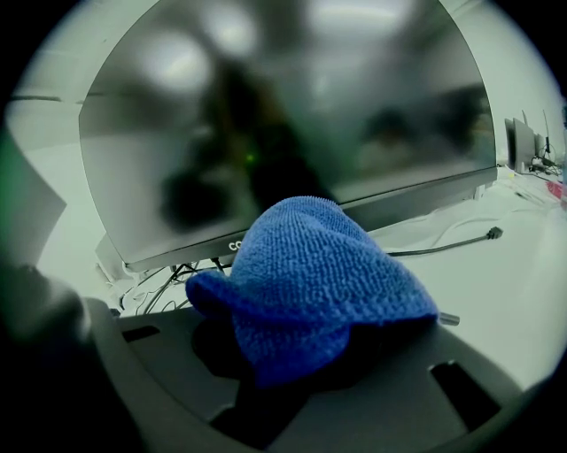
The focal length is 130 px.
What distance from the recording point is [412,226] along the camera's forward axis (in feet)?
0.649

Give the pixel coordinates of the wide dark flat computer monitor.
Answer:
(283, 114)

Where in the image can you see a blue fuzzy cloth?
[311,273]
